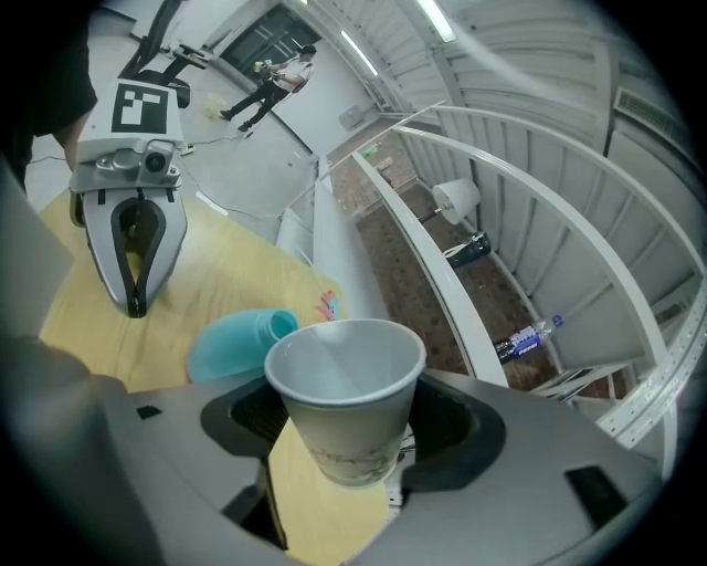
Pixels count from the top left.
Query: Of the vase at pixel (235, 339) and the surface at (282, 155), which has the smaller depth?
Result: the vase at pixel (235, 339)
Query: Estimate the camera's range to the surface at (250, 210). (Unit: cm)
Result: 141.3 centimeters
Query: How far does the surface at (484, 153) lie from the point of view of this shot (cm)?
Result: 43.9 centimeters
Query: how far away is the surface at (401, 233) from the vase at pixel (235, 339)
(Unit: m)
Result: 1.479 meters
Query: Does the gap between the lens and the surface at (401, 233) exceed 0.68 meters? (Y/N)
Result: Y
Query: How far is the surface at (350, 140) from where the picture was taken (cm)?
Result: 399.0 centimeters
